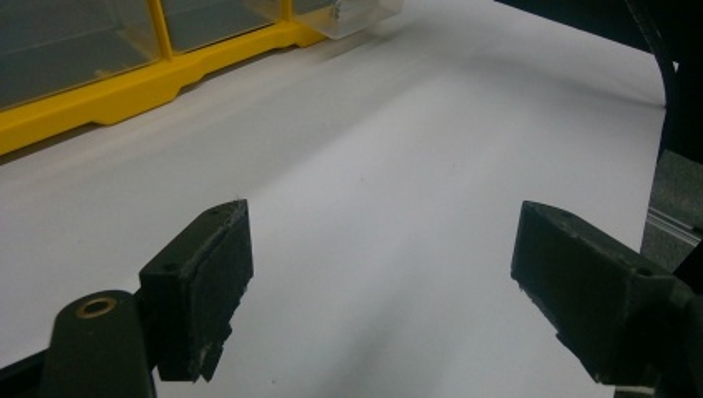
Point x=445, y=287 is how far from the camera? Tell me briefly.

The camera sees point x=445, y=287 at a depth of 20.2 cm.

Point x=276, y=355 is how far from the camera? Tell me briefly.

The camera sees point x=276, y=355 at a depth of 16.7 cm.

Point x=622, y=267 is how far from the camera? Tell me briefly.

The camera sees point x=622, y=267 at a depth of 6.7 cm.

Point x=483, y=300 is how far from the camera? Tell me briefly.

The camera sees point x=483, y=300 at a depth of 20.0 cm.

